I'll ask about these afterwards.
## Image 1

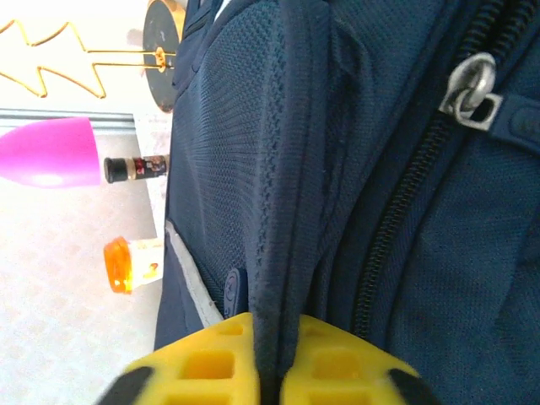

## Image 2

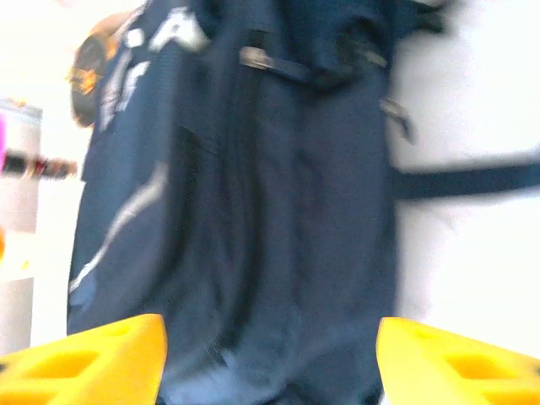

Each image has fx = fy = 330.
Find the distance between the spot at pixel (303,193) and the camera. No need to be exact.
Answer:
It's 20 centimeters away.
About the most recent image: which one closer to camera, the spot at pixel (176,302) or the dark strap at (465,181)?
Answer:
The spot at pixel (176,302), by the look of it.
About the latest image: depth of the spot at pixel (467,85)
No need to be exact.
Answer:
Approximately 22 centimeters.
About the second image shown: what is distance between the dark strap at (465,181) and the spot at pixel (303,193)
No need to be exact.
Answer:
Looks like 11 centimeters.
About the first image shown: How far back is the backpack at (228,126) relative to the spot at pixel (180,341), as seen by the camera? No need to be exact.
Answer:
Just about 3 centimeters.
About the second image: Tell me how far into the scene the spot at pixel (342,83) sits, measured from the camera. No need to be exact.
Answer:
Roughly 20 centimeters.
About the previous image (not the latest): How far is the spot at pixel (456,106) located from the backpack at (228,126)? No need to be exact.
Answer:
Just about 6 centimeters.
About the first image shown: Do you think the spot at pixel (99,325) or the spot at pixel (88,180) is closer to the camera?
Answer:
I'd say the spot at pixel (88,180).
